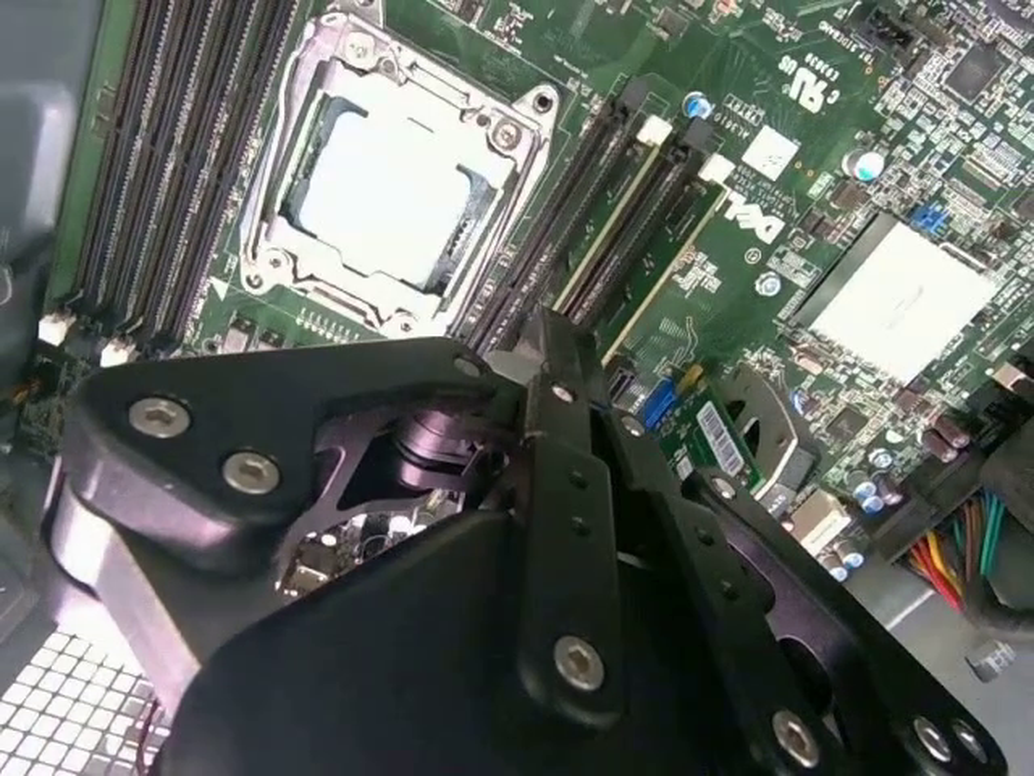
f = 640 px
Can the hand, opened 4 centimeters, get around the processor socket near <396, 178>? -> no
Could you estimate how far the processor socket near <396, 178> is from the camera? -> That's 18.9 centimeters.
